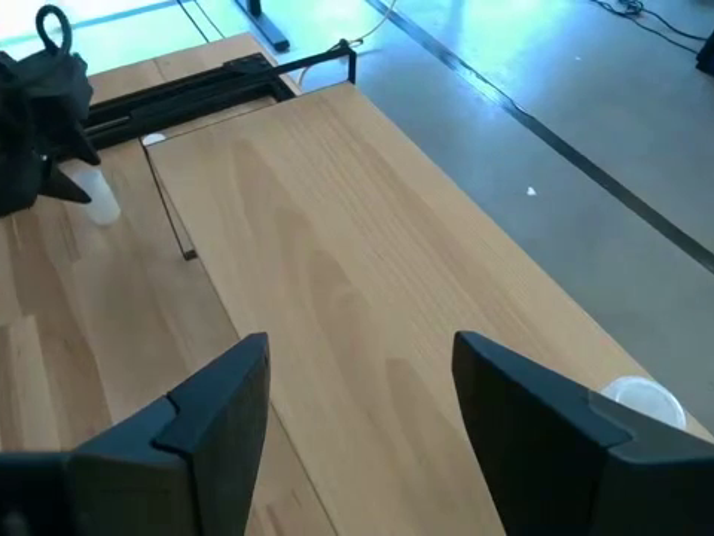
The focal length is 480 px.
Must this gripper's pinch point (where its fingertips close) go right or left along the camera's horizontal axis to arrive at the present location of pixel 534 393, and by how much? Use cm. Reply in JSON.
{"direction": "right", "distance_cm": 2.4}

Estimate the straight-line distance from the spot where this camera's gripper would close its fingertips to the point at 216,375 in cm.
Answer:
4.0

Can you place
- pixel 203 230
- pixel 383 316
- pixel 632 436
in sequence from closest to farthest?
pixel 632 436
pixel 383 316
pixel 203 230

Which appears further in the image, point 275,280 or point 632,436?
point 275,280

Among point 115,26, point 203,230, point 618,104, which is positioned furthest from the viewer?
point 115,26

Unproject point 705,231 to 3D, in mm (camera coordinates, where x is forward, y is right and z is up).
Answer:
(1714, 1189, 124)

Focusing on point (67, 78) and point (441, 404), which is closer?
point (441, 404)

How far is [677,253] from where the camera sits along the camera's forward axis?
1.648 metres

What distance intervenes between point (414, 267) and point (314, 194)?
0.096 m

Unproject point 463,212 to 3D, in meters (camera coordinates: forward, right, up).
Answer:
(0.355, 0.076, 0.040)

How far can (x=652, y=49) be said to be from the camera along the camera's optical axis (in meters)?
2.399

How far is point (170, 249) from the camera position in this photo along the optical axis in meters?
0.509

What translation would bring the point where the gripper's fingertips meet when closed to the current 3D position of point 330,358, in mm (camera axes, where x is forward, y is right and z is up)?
(172, -19, -34)

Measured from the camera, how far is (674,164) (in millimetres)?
1916

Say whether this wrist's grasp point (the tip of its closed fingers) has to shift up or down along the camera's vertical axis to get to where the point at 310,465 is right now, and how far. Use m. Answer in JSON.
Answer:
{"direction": "down", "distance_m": 0.083}

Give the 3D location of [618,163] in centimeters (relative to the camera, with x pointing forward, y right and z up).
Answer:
(190.1, 99.5, 40.1)

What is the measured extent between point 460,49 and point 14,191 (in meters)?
2.338

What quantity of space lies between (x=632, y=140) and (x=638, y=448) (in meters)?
2.268

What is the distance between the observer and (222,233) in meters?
0.334

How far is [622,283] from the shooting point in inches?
61.40

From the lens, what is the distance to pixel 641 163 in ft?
6.257

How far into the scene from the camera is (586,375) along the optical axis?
0.283 m

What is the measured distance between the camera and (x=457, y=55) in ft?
7.583

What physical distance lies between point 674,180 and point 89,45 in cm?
261.7

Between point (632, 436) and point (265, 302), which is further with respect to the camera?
point (265, 302)

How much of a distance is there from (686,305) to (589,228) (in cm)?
36.8

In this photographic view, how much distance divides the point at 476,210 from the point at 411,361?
0.133m
